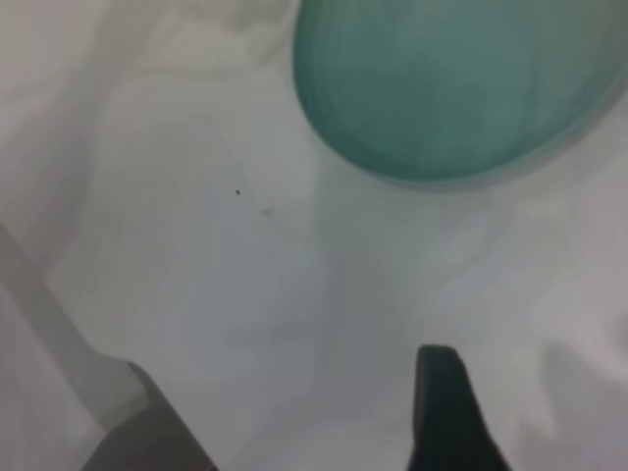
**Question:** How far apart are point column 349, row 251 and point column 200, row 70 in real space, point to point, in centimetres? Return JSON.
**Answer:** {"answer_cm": 18.8}

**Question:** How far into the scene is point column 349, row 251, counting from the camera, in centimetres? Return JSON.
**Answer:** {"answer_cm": 35.3}

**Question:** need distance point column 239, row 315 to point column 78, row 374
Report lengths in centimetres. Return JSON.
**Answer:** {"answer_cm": 14.3}

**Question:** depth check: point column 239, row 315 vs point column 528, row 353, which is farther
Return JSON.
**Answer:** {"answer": "point column 239, row 315"}

